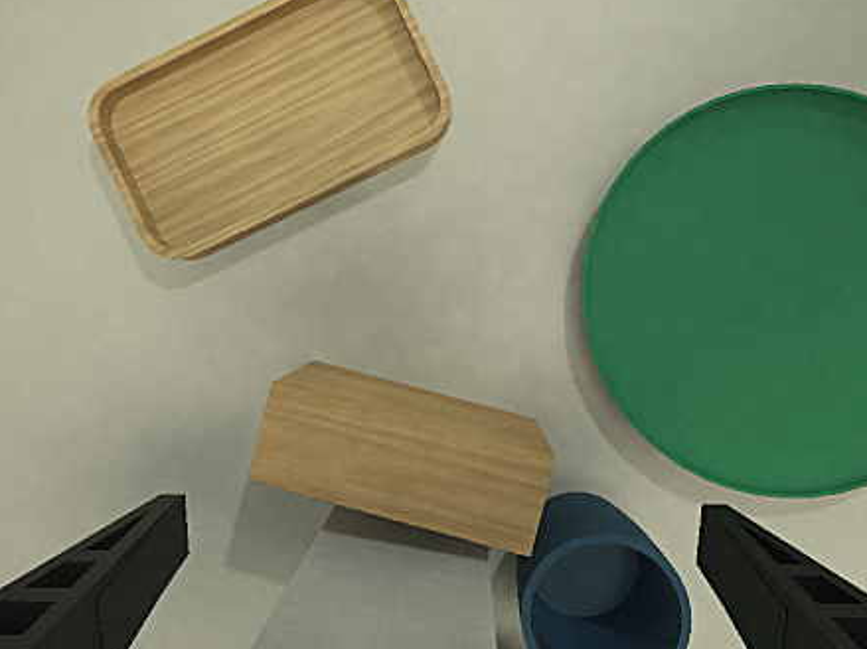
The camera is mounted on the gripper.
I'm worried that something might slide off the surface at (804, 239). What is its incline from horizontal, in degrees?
approx. 0°

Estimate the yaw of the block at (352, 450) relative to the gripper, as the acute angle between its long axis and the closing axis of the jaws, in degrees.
approx. 13°

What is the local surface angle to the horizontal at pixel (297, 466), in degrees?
approx. 0°

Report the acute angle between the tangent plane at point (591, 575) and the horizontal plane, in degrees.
approx. 0°

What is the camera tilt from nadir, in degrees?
approx. 5°

